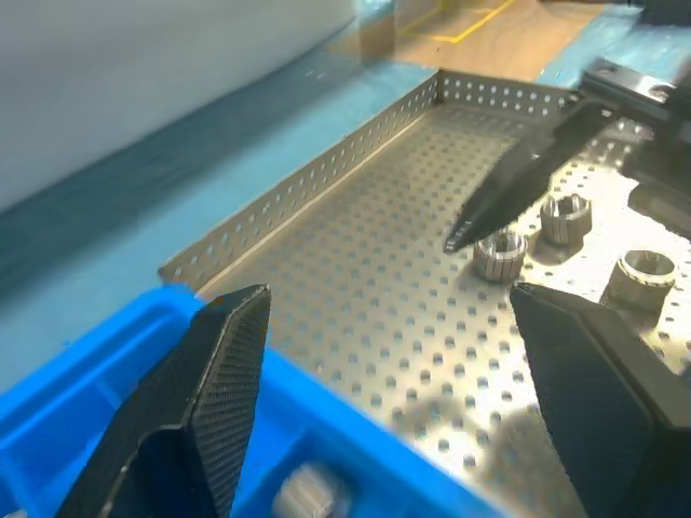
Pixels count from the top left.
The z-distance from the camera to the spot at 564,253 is 314 millimeters.
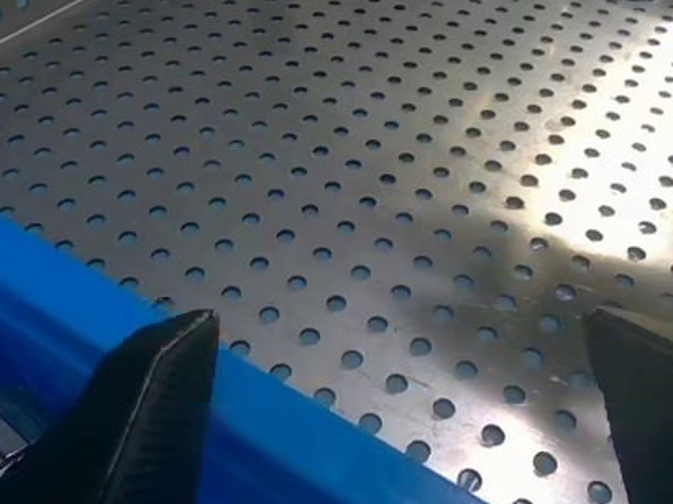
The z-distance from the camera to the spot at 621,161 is 259 millimeters.
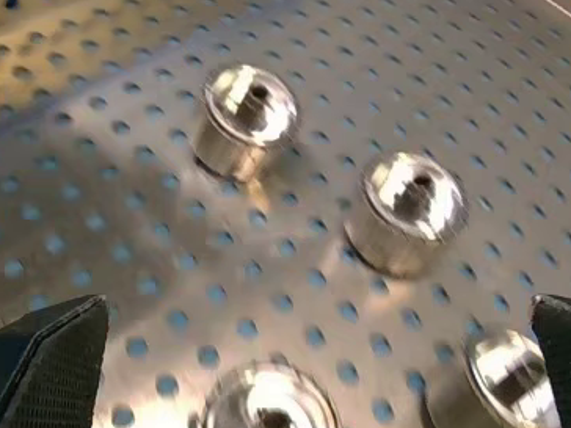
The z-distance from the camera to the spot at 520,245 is 238 millimeters.
